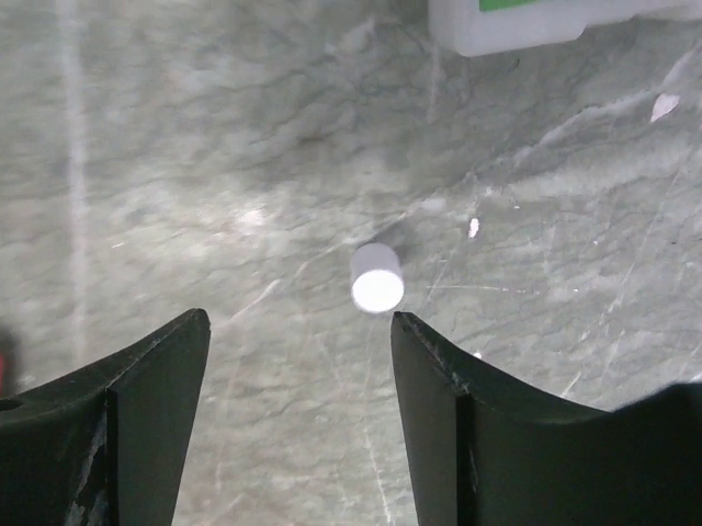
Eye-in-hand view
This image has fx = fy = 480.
In this image, the depth of point (268, 104) is roughly 16.5 centimetres.
The estimated depth of point (169, 347) from the camera is 10.9 centimetres.
Point (643, 352) appears at a camera distance of 23.0 centimetres.
